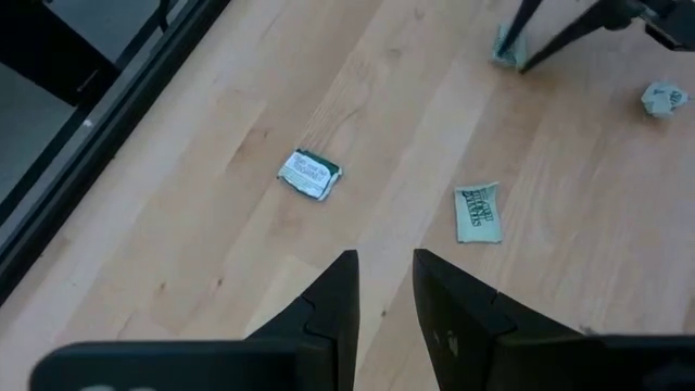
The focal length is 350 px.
left or right of the jaws: the pale green Stevia packet at (x=310, y=173)
Return JSON.
Answer: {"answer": "left"}
How far ahead of the fingertips, along the gripper's axis, is the pale green Stevia packet at (x=310, y=173), in centimetres? Return JSON.
Answer: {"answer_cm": 20.7}
How far does the camera sit from the pale green paper packet at (x=479, y=227), in centimetres? Return JSON.
Answer: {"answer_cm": 28.6}
teleop check: sideways distance from claw to the pale green paper packet at (x=479, y=227), in centimetres? Return JSON. Use signs: + is right.
Answer: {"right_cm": 9.5}
